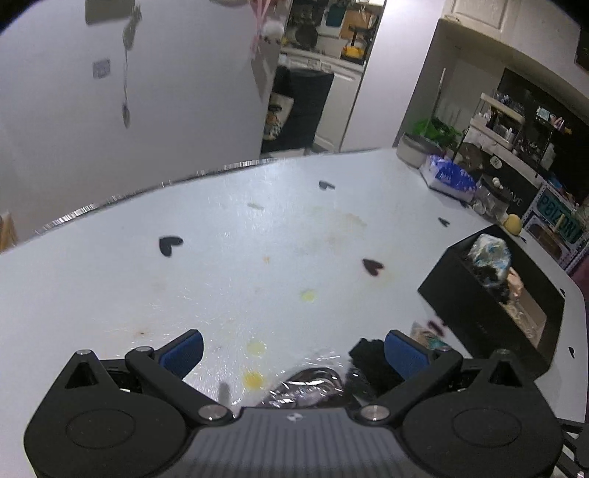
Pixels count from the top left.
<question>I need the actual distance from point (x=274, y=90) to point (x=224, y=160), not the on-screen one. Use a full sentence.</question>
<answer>The segment joining point (x=274, y=90) and point (x=224, y=160) has a length of 0.409 m.</answer>
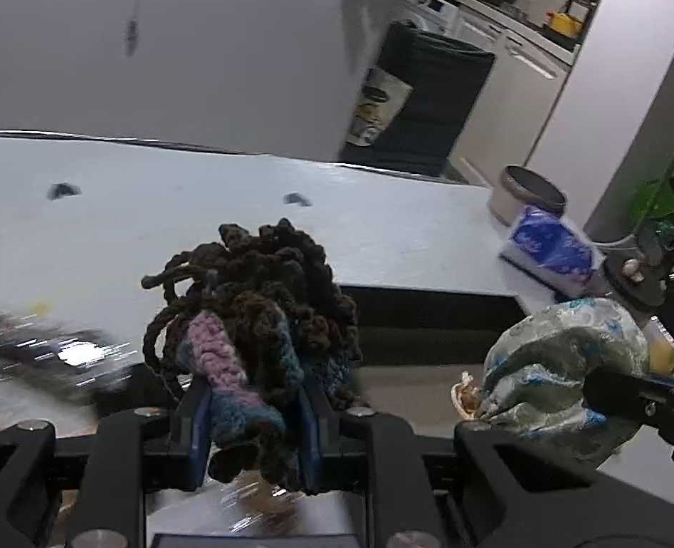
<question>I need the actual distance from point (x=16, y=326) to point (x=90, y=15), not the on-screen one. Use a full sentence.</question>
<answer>The segment joining point (x=16, y=326) and point (x=90, y=15) has a length of 0.921 m.</answer>
